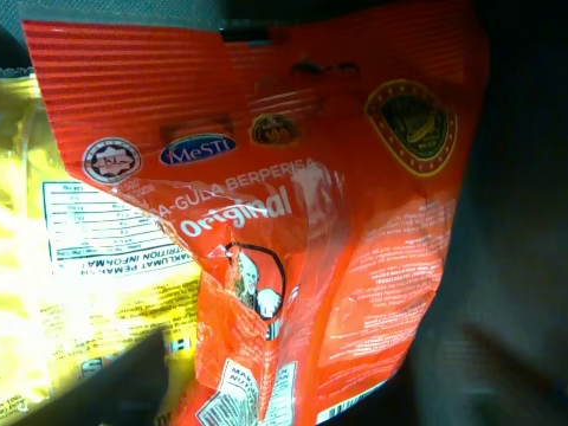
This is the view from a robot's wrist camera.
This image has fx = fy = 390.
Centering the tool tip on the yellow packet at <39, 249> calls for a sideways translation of 0.074 m to the left.
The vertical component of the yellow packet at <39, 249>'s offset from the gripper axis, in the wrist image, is 0.018 m up.
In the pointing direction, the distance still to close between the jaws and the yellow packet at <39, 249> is 0.019 m.
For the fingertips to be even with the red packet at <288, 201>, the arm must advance 0.006 m.
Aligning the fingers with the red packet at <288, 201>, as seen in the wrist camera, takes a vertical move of 0.038 m up.
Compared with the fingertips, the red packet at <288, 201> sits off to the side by 0.004 m to the left.
